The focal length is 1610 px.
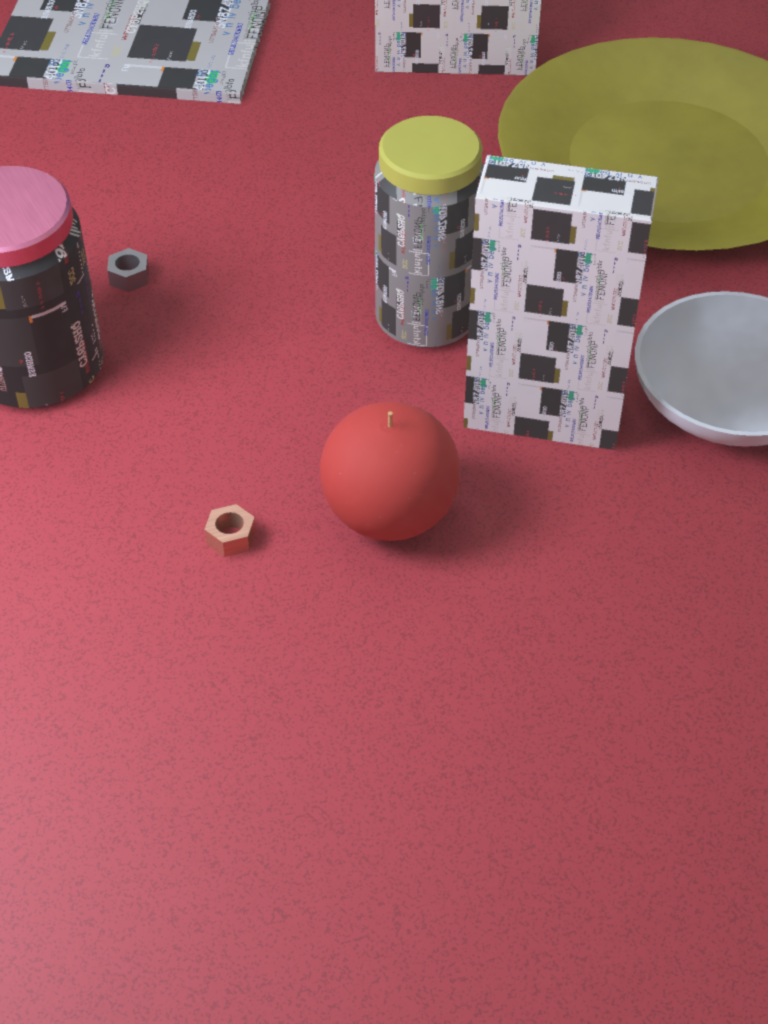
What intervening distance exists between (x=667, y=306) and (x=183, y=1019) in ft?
1.743

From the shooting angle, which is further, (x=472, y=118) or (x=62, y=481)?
(x=472, y=118)

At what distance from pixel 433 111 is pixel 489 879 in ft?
2.093

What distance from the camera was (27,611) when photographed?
2.976 ft

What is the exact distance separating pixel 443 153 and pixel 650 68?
13.56 inches

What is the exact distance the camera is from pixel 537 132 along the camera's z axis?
3.861 ft

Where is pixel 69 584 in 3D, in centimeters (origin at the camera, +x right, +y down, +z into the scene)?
(-17.9, 4.1, 92.0)

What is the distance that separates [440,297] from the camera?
1.008 m

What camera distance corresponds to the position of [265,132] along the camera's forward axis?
1.198 metres

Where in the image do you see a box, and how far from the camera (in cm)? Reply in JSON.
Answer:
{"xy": [554, 298], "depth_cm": 90.6}

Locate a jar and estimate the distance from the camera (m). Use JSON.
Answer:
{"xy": [425, 229], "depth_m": 0.966}

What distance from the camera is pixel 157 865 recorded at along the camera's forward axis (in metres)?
0.804

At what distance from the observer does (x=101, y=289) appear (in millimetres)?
1084

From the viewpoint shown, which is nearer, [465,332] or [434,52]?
[465,332]

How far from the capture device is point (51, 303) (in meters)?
0.950

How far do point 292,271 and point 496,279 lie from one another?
0.231 meters

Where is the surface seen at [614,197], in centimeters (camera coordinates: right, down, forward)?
(12.3, -16.8, 86.4)

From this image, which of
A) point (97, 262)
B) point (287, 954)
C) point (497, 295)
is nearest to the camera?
point (287, 954)

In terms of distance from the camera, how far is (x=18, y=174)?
95.7cm
